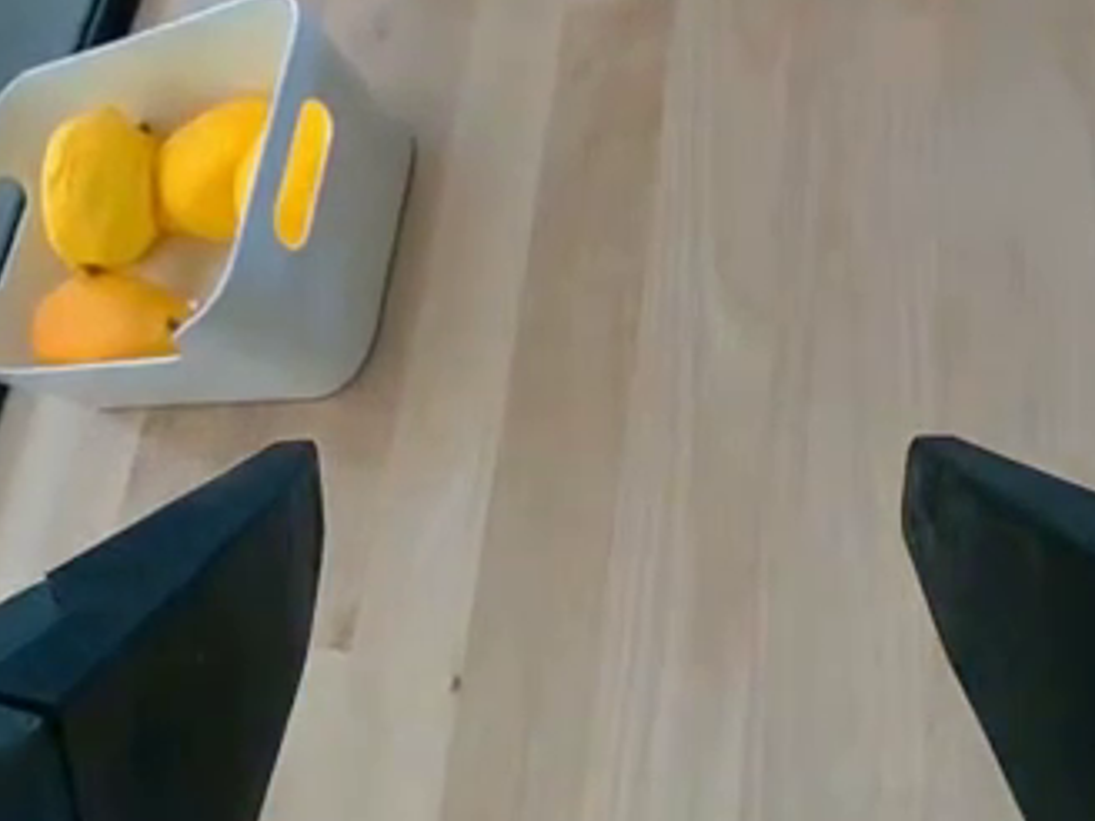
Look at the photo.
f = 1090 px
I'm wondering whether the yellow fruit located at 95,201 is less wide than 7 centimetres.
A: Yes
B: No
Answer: A
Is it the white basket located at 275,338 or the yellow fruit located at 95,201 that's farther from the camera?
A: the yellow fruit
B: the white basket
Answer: A
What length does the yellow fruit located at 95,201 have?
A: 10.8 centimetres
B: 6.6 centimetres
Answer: B
